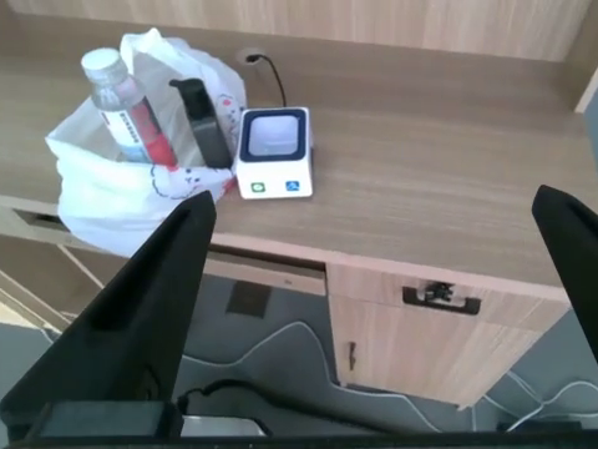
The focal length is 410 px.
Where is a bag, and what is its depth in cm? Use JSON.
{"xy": [121, 195], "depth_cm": 45.4}
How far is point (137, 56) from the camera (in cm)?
61.7
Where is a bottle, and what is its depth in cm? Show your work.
Location: (121, 101)
Endpoints: (105, 122), (147, 101)
Size in pixels = sqrt((147 - 105)^2 + (122 - 101)^2) = 47 px
Actual size: about 5.2 cm
Depth = focal length * actual size / size in pixels = 410 * 5.2 / 47 = 45.4 cm
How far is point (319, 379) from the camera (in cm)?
114.4
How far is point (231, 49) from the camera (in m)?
0.795
